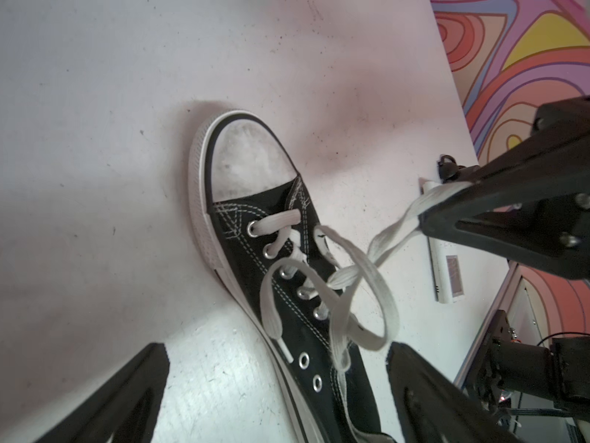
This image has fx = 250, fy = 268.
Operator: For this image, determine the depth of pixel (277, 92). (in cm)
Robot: The camera is 21.8 cm from pixel (277, 92).
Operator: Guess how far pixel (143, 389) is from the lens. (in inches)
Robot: Estimated at 3.1 in.
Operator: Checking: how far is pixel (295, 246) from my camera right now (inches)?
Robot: Around 6.2 in.
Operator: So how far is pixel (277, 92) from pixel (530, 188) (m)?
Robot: Roughly 0.182 m in a straight line.
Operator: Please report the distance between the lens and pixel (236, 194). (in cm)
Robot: 13.8 cm, roughly.
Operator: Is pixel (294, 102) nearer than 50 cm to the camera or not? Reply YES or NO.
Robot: YES
